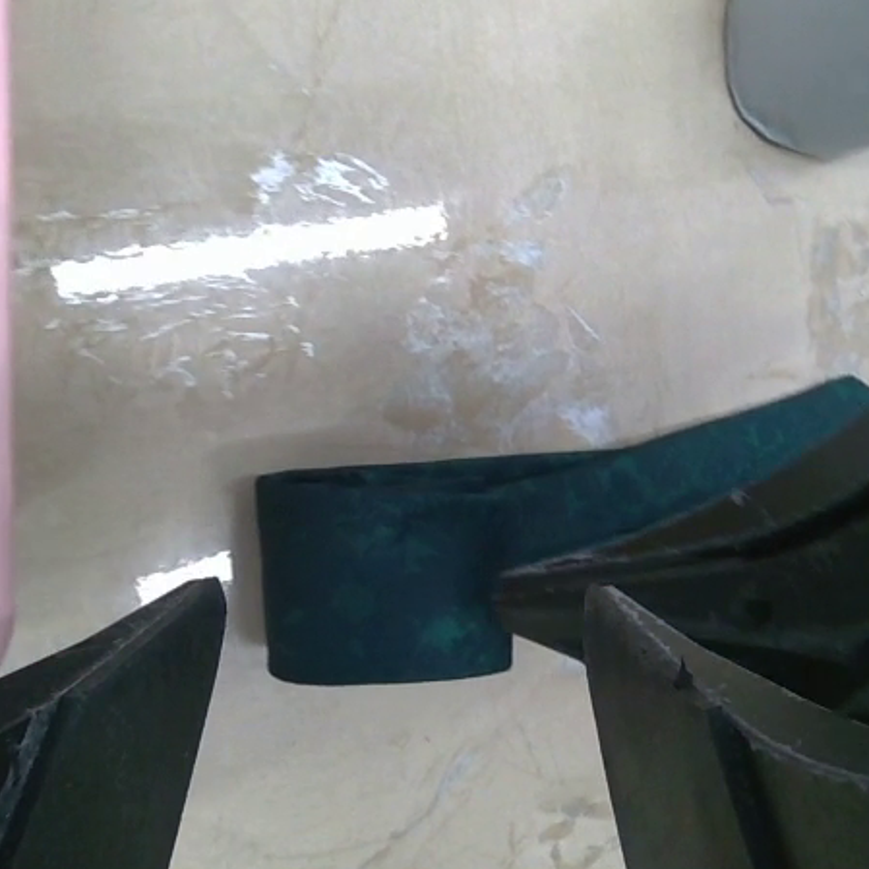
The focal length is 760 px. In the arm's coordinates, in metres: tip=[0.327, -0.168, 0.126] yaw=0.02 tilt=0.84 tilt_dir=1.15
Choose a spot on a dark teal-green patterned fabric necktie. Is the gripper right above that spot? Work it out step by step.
Dark teal-green patterned fabric necktie: pixel (384, 556)
Spot straight below the gripper: (286, 524)
Offset right in the image: about 0.026 m
Offset up in the image: about -0.010 m
Image right, in the arm's axes = (cos(yaw), sin(yaw)) = (cos(0.02), sin(0.02)) = (1.000, 0.020)
Image up, in the arm's axes = (-sin(yaw), cos(yaw)) = (-0.020, 1.000)
Move = offset right * image right + offset up * image up = 0.026 * (1.000, 0.020) + (-0.010) * (-0.020, 1.000) = (0.026, -0.009) m
New position = tip + move = (0.327, -0.168) + (0.026, -0.009) = (0.353, -0.177) m
Distance to move = sqrt(0.026^2 + (-0.009)^2) = 0.028 m
Lined up (within 0.02 m)? 0.028 >= 0.02, so no
